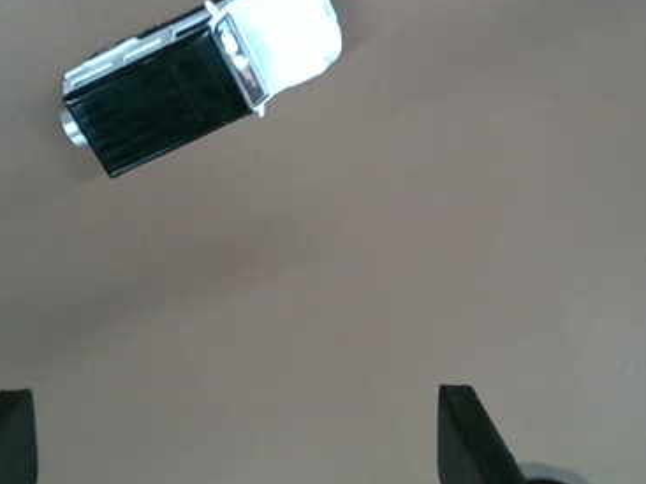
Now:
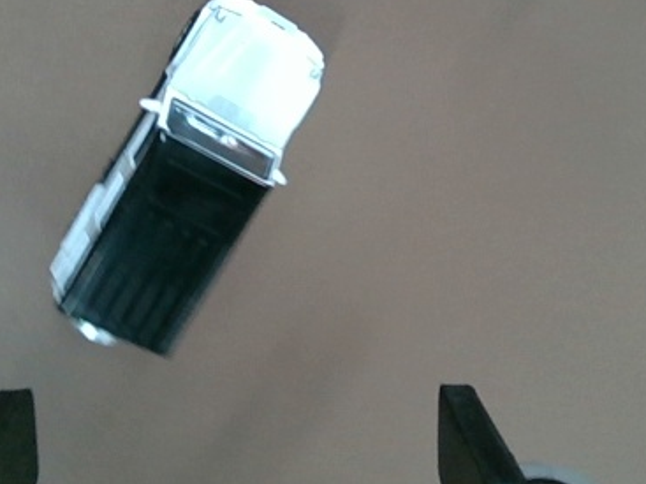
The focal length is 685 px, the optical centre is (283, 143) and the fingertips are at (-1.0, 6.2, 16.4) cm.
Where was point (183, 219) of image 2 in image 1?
[184, 94]
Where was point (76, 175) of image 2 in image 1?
[123, 21]
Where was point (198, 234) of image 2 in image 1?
[187, 111]
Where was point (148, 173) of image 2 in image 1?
[181, 50]
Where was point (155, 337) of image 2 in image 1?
[114, 161]
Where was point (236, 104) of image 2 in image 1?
[264, 44]
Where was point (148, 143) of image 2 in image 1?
[193, 31]
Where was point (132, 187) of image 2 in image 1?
[164, 52]
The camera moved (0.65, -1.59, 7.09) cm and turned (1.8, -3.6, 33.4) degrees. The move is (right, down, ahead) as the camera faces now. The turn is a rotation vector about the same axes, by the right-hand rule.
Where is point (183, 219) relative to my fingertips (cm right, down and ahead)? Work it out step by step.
Match in image 1: (184, 94)
Lens distortion: small
Without the rotation = (184, 94) rotated by (-1.8, 3.6, -33.4) degrees = (221, 165)
Parallax in y = 165 - 219 = -54 px
Pixels from centre = 165 - 143 = 22 px
Depth = (focal length * move down - pixels from centre * move ahead) / parallax = (685 * (-1.59) - 22 * 7.09) / (-54) = (-1089.15 - 155.98) / (-54) = -1245.13 / (-54) = 23.1 cm
Right of the camera = (x - centre x) * depth / focal length = (183 - 283) * 23.1 / 685 = -3.4 cm
Down from the camera = (y - centre y) * depth / focal length = (219 - 143) * 23.1 / 685 = 2.6 cm
Offset = (right, down, depth) - fingertips = (-3.4, 2.6, 23.1) - (-1.0, 6.2, 16.4) = (-2.4, -3.6, 6.7) cm
Between the fingers? no
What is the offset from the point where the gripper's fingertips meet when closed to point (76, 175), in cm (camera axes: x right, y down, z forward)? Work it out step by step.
Match in image 1: (123, 21)
Lens distortion: small
Without the rotation = (123, 21) rotated by (-1.8, 3.6, -33.4) degrees = (132, 138)
Parallax in x = 132 - 76 = 56 px
Pixels from centre = 132 - 283 = -151 px
Depth = (focal length * move right - pixels from centre * move ahead) / parallax = (685 * 0.65 - (-151) * 7.09) / 56 = (445.25 - (-1070.59)) / 56 = 1515.84 / 56 = 27.1 cm
Right of the camera = (x - centre x) * depth / focal length = (76 - 283) * 27.1 / 685 = -8.2 cm
Down from the camera = (y - centre y) * depth / focal length = (175 - 143) * 27.1 / 685 = 1.3 cm
Offset = (right, down, depth) - fingertips = (-8.2, 1.3, 27.1) - (-1.0, 6.2, 16.4) = (-7.2, -4.9, 10.7) cm
Between the fingers? no
